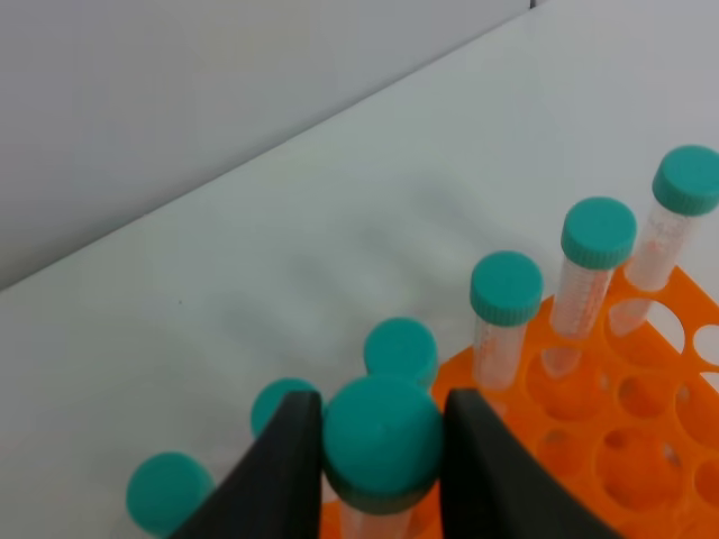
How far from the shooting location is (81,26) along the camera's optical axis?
11.41 inches

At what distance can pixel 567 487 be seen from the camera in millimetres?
236

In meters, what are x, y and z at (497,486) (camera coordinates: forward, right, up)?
(0.089, 0.017, -0.028)

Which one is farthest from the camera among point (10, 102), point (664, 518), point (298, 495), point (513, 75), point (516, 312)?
point (513, 75)

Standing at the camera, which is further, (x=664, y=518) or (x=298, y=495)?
(x=664, y=518)

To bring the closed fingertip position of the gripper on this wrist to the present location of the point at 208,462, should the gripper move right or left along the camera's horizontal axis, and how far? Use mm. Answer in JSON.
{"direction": "left", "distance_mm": 72}

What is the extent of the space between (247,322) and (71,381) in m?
0.087

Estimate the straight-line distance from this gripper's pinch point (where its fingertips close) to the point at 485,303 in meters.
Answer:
0.085

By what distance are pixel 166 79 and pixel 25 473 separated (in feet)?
0.631

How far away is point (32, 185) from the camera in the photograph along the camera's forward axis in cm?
33.4

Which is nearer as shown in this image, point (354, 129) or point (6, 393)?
point (6, 393)

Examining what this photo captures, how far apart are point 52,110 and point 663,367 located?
280 millimetres

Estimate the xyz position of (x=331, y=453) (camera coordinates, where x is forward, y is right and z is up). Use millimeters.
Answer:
(108, -5, -28)

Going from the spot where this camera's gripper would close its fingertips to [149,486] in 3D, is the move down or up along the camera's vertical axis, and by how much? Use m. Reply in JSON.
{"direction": "down", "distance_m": 0.026}

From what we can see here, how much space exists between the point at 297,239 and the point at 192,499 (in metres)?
0.199

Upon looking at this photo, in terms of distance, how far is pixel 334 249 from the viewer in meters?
0.356

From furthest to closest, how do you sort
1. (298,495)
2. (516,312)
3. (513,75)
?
(513,75) > (516,312) > (298,495)

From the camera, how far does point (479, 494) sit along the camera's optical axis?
0.094 metres

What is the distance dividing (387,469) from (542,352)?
179 mm

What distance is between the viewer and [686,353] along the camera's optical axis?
10.06 inches

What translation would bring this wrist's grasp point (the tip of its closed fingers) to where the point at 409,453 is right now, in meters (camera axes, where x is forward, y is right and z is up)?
(-0.017, 0.003, 0.002)

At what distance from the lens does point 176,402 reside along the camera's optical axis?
1.041 feet

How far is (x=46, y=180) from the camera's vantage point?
0.337 meters

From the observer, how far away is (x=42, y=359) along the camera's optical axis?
33.6cm

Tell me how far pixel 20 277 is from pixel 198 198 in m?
0.104

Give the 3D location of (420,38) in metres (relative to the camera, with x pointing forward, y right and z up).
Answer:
(0.407, 0.033, 0.140)

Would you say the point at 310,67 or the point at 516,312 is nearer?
the point at 516,312
